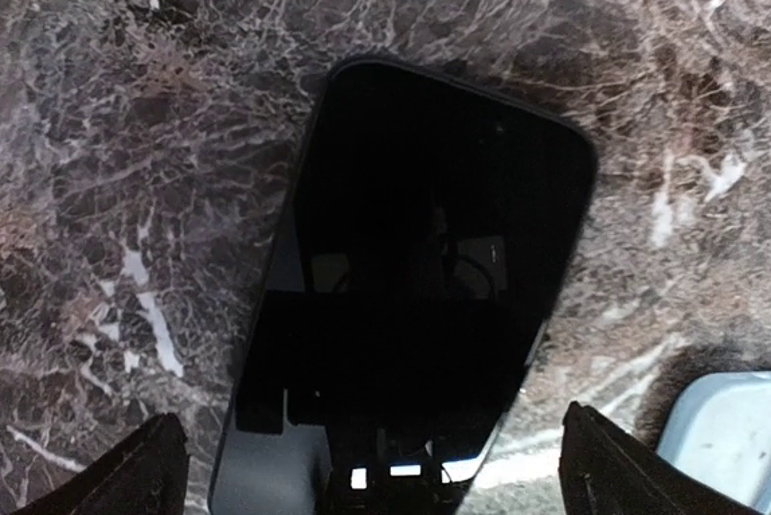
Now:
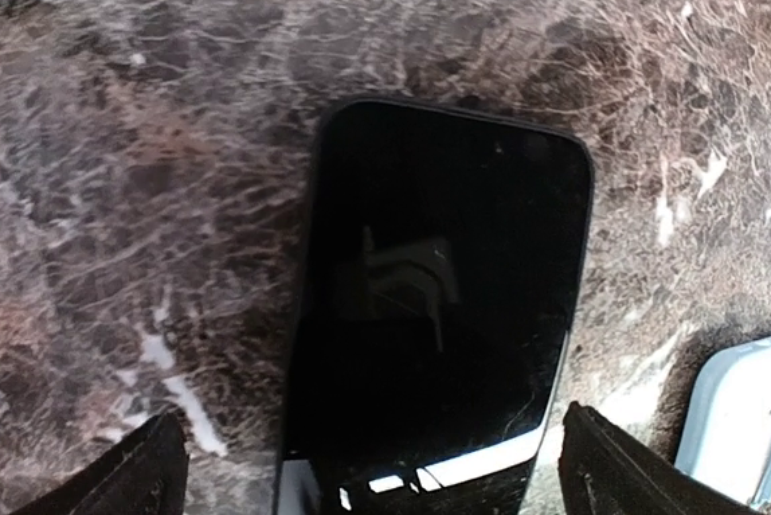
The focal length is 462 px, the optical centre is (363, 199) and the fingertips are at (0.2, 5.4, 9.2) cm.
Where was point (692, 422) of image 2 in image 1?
[665, 446]
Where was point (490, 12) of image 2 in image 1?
out of view
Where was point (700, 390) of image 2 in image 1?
[679, 413]
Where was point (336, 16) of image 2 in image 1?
out of view
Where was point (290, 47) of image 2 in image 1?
[288, 1]
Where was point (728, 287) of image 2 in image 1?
[730, 305]
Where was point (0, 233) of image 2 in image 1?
[22, 147]
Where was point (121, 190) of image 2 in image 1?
[125, 118]
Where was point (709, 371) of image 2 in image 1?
[693, 394]
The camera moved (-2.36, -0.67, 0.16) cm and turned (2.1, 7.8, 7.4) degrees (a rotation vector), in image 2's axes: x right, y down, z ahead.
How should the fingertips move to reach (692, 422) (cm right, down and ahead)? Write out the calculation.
In image 1: (665, 446)
Lens distortion: too large to triangulate
Depth ≈ 11.6 cm
Right of the camera ≈ 11.2 cm
Down from the camera ≈ 7.6 cm
Offset = (right, down, depth) − fingertips = (11.2, 7.6, 11.6) − (0.2, 5.4, 9.2) = (11.0, 2.2, 2.4) cm
Between the fingers? no
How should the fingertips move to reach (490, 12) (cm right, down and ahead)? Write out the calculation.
In image 1: out of view, so can't triangulate
Depth ≈ 11.6 cm
Right of the camera ≈ 3.5 cm
Down from the camera ≈ -5.1 cm
Offset = (right, down, depth) − fingertips = (3.5, -5.1, 11.6) − (0.2, 5.4, 9.2) = (3.3, -10.5, 2.4) cm
Between the fingers? no
